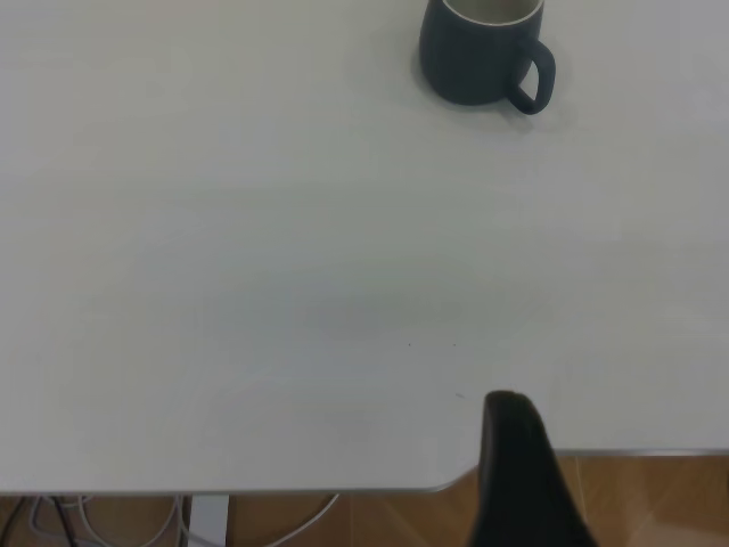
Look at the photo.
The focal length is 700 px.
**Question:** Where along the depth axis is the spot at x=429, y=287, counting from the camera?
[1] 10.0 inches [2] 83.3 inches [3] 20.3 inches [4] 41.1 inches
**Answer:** 3

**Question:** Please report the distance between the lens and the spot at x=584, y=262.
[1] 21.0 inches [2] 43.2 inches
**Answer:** 1

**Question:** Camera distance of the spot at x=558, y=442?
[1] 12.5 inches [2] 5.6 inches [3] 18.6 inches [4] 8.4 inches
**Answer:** 3

